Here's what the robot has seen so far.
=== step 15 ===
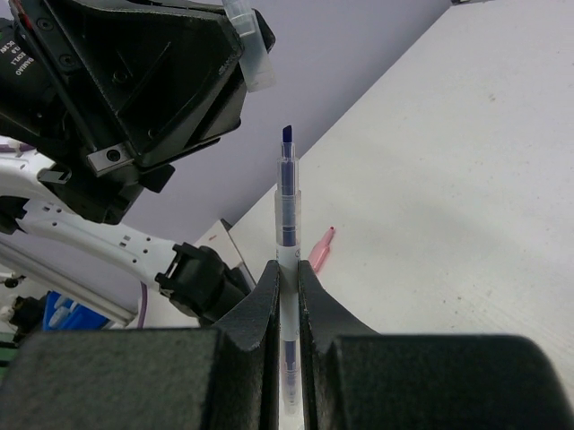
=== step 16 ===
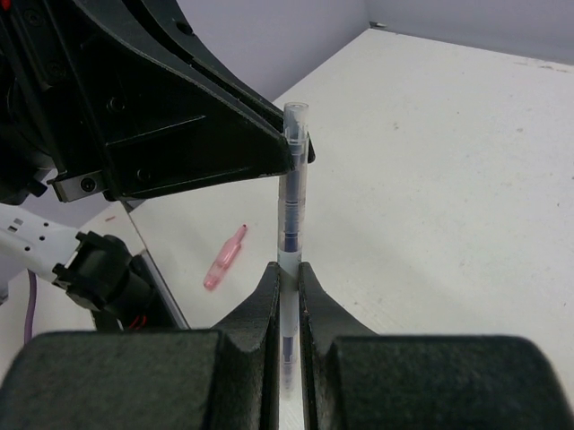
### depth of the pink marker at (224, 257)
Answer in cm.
54.2

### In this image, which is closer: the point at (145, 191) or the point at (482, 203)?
point at (145, 191)

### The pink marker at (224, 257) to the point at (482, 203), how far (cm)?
37.0

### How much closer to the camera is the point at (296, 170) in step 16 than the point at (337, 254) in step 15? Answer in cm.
40.2

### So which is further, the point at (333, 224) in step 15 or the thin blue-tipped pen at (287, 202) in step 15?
point at (333, 224) in step 15

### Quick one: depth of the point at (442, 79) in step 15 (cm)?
62.5

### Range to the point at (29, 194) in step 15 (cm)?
36.0

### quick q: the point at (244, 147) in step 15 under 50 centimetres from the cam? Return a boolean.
False

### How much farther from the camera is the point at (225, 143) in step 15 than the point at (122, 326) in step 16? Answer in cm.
21.6

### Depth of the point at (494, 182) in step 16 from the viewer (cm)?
46.7

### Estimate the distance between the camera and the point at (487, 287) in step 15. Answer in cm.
35.6

